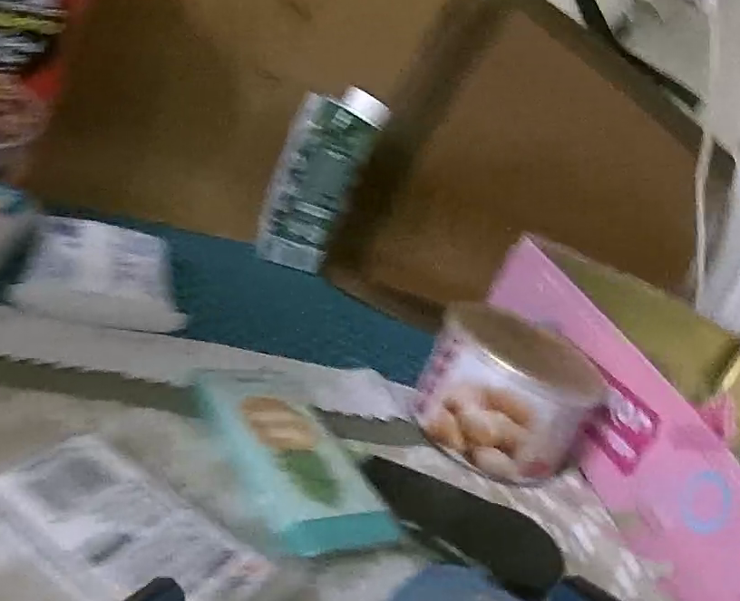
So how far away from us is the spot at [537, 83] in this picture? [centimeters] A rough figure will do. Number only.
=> 51
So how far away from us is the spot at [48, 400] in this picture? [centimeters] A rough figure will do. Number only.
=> 22
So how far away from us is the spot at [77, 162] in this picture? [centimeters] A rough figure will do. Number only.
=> 44
